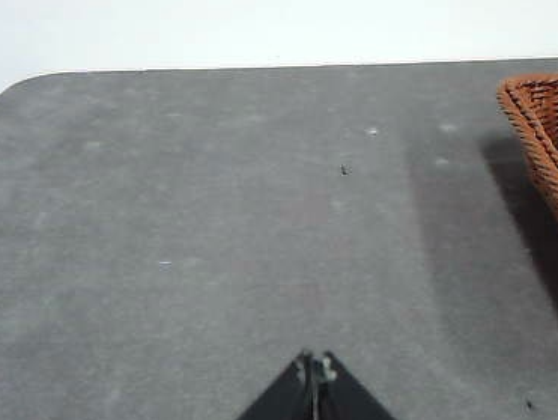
Taking depth into account, point column 87, row 145 and point column 206, row 142 are 9.7cm apart.
Taking depth into account, point column 166, row 262 and point column 463, row 63 are 45.5cm apart.
Taking depth into account, point column 260, row 240 and point column 463, row 229 are 12.8cm apart.
How much farther point column 206, row 142 is than point column 166, row 262 from the camera: 16.2cm.
Looking through the camera, point column 260, row 240 is about 42.4cm away.
